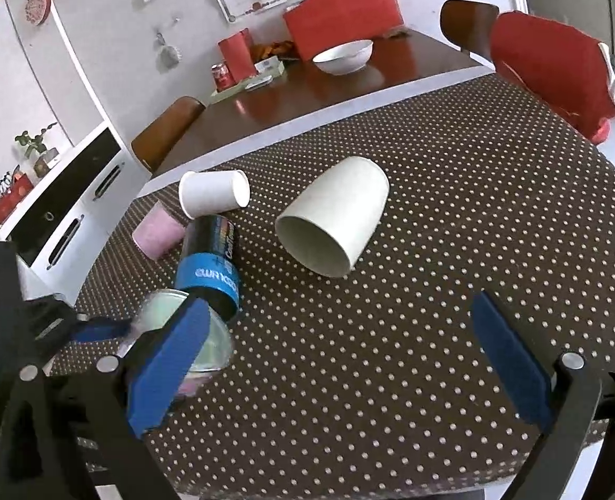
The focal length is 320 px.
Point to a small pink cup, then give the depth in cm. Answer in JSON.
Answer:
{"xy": [157, 236], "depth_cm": 43.6}

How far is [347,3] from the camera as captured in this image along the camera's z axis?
2.915ft

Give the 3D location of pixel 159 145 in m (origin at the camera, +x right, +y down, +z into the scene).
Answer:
(-0.499, -0.327, 0.958)

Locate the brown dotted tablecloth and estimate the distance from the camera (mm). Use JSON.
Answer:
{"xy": [444, 247], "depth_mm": 281}

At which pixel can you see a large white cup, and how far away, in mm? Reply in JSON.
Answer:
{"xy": [339, 221], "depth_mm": 266}

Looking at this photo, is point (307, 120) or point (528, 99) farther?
point (307, 120)

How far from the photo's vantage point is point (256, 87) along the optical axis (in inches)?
39.42

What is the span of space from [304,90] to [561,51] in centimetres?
62.9

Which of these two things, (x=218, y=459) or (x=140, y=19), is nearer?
(x=218, y=459)

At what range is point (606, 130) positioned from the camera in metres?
0.327

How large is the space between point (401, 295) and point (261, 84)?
3.187 feet

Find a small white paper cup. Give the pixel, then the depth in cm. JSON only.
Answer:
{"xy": [212, 194], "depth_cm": 44.3}

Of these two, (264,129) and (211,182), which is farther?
(264,129)

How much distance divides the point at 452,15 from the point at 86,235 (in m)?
1.727

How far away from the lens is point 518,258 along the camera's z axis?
0.236 metres

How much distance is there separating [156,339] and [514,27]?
33.21 inches

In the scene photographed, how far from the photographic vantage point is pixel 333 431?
21.1 centimetres

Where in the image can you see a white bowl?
[344,55]

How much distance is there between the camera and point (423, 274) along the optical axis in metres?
0.272

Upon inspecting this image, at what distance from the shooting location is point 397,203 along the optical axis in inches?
13.60

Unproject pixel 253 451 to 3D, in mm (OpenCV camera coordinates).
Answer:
(-46, 161, 220)

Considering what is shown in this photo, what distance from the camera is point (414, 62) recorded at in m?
0.650
